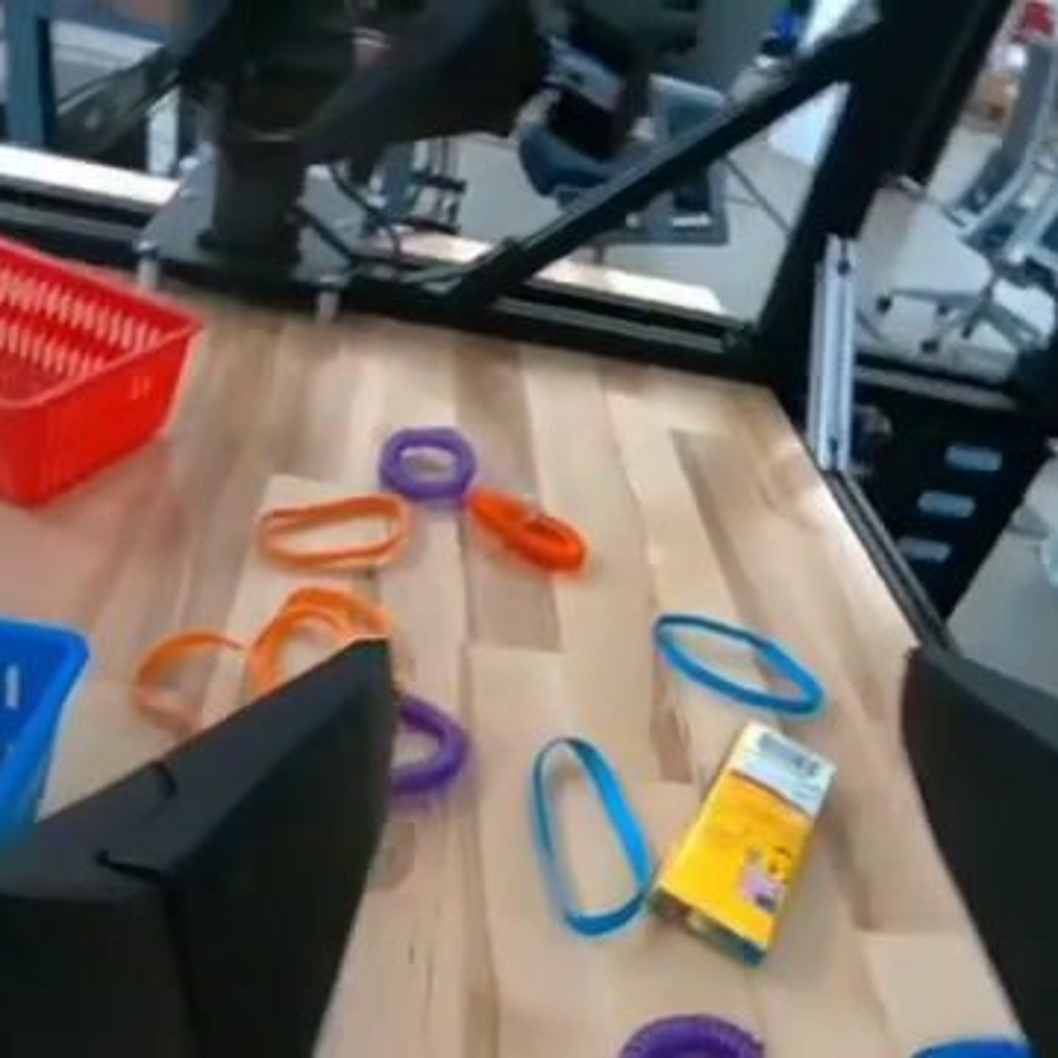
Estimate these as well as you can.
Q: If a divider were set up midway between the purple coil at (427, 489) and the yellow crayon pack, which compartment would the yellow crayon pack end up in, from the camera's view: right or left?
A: Right
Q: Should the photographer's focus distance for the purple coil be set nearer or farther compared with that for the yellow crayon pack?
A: Farther
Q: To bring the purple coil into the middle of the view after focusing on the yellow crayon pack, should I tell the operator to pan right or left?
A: Left
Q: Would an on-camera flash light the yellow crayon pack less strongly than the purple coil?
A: No
